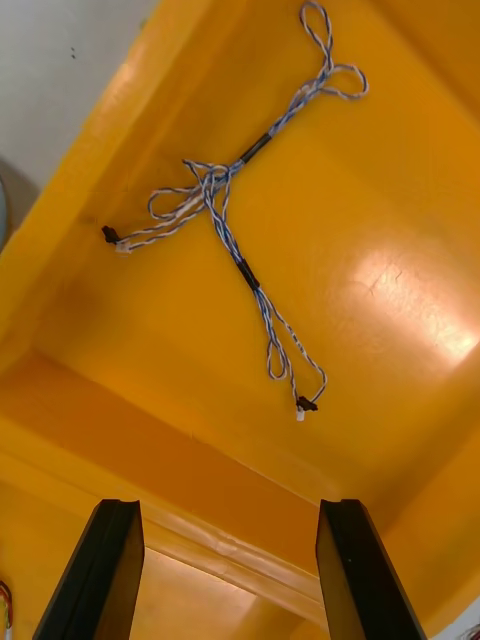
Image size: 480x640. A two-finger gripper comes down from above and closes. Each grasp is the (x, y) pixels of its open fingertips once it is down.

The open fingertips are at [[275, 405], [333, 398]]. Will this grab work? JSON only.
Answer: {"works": true}

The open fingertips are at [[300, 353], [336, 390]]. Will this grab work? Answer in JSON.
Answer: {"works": false, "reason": "misses"}

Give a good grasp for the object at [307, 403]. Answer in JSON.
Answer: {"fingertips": [[280, 420], [327, 392]]}

